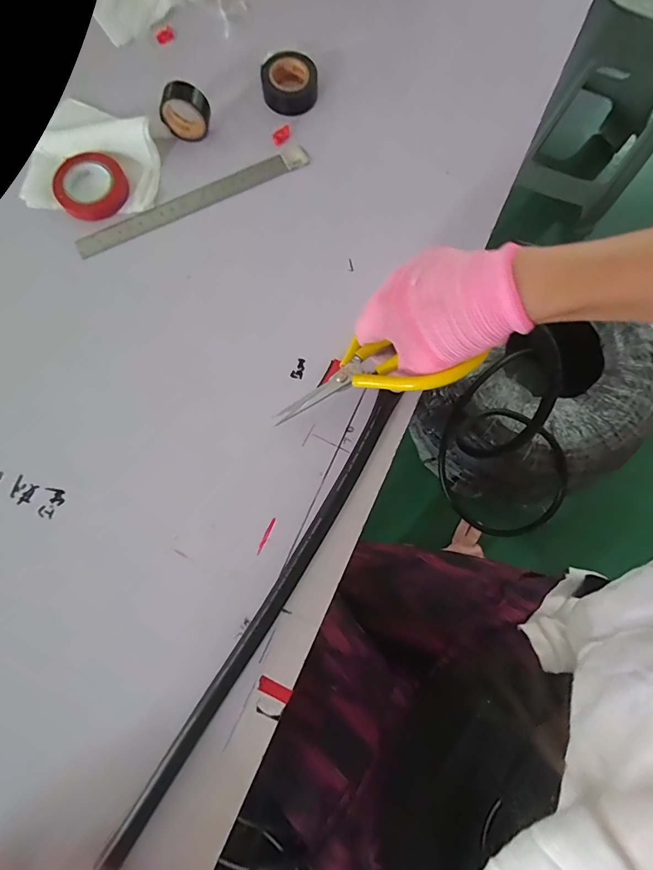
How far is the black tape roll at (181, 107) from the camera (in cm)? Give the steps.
Edge pixels: (184, 81), (184, 141)
True span: about 5.3 cm
Apparent span = 141 - 81 = 60 px
Focal length: about 410 px
Distance from the camera = focal length * true span / apparent span = 410 * 5.3 / 60 = 36.2 cm
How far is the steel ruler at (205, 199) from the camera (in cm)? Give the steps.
Edge pixels: (79, 254), (305, 150)
True span: about 22.3 cm
Apparent span = sqrt((305 - 79)^2 + (254 - 150)^2) = 249 px
Distance from the camera = focal length * true span / apparent span = 410 * 22.3 / 249 = 36.7 cm
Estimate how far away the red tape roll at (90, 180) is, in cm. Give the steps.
Edge pixels: (51, 186), (129, 186)
True span: about 6.8 cm
Apparent span = 129 - 51 = 78 px
Distance from the camera = focal length * true span / apparent span = 410 * 6.8 / 78 = 35.7 cm
